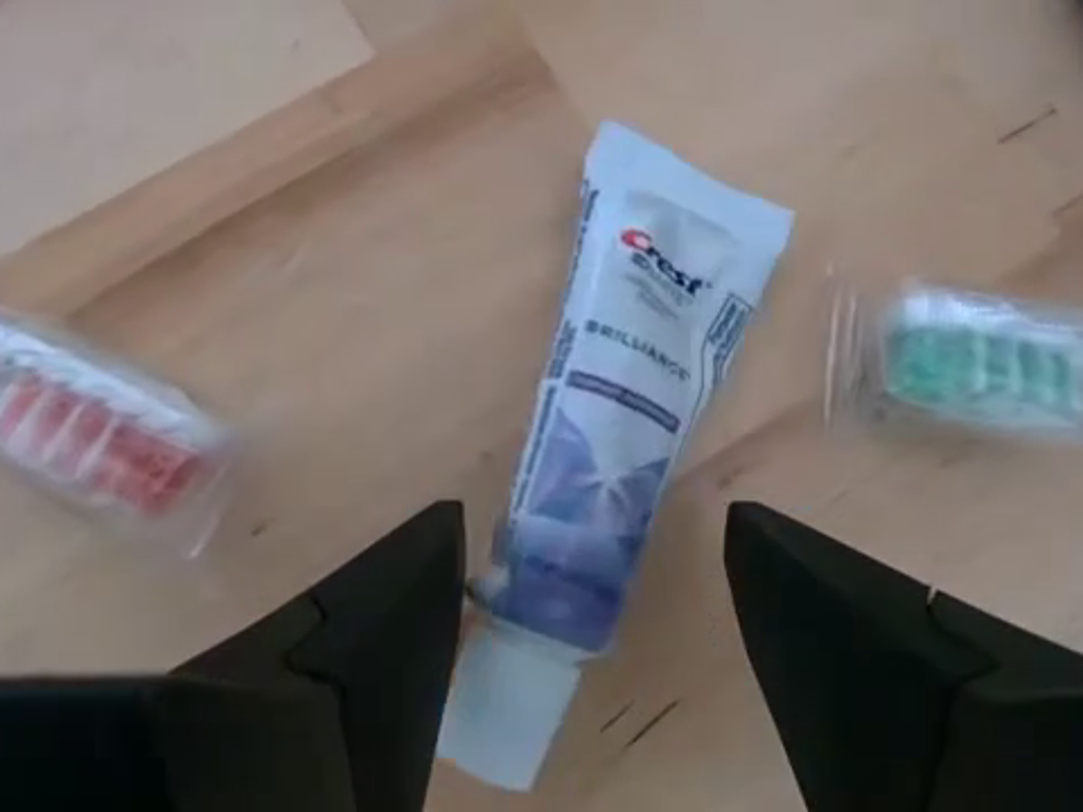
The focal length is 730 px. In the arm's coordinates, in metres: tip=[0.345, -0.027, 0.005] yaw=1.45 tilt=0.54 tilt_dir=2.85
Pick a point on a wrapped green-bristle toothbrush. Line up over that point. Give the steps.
Wrapped green-bristle toothbrush: pixel (1016, 371)
Going straight down, the gripper lands at: (601, 540)
Offset right in the image ≈ 0.065 m
Offset up in the image ≈ 0.026 m
Image right, in the arm's axes = (cos(yaw), sin(yaw)) = (cos(1.45), sin(1.45)) = (0.121, 0.993)
Image up, in the arm's axes = (-sin(yaw), cos(yaw)) = (-0.993, 0.121)
Move = offset right * image right + offset up * image up = 0.065 * (0.121, 0.993) + 0.026 * (-0.993, 0.121) = (-0.018, 0.068) m
New position = tip + move = (0.345, -0.027) + (-0.018, 0.068) = (0.327, 0.041) m
Length of the move = sqrt((-0.018)^2 + 0.068^2) = 0.070 m
Lined up already (within 0.02 m)? 0.070 >= 0.02, so no
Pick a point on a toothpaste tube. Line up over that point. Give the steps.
Toothpaste tube: pixel (610, 371)
Going straight down, the gripper lands at: (601, 540)
Offset right in the image ≈ 0.000 m
Offset up in the image ≈ 0.024 m
Image right, in the arm's axes = (cos(yaw), sin(yaw)) = (cos(1.45), sin(1.45)) = (0.121, 0.993)
Image up, in the arm's axes = (-sin(yaw), cos(yaw)) = (-0.993, 0.121)
Move = offset right * image right + offset up * image up = 0.000 * (0.121, 0.993) + 0.024 * (-0.993, 0.121) = (-0.024, 0.003) m
New position = tip + move = (0.345, -0.027) + (-0.024, 0.003) = (0.321, -0.024) m
Length of the move = sqrt((-0.024)^2 + 0.003^2) = 0.024 m
Lined up already (within 0.02 m)? 0.024 >= 0.02, so no
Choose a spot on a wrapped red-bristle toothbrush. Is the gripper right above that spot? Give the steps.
Wrapped red-bristle toothbrush: pixel (43, 418)
Going straight down, the gripper lands at: (601, 540)
Offset right in the image ≈ -0.084 m
Offset up in the image ≈ 0.017 m
Image right, in the arm's axes = (cos(yaw), sin(yaw)) = (cos(1.45), sin(1.45)) = (0.121, 0.993)
Image up, in the arm's axes = (-sin(yaw), cos(yaw)) = (-0.993, 0.121)
Move = offset right * image right + offset up * image up = -0.084 * (0.121, 0.993) + 0.017 * (-0.993, 0.121) = (-0.027, -0.081) m
New position = tip + move = (0.345, -0.027) + (-0.027, -0.081) = (0.318, -0.108) m
Length of the move = sqrt((-0.027)^2 + (-0.081)^2) = 0.085 m
Lined up (within 0.02 m)? 0.085 >= 0.02, so no
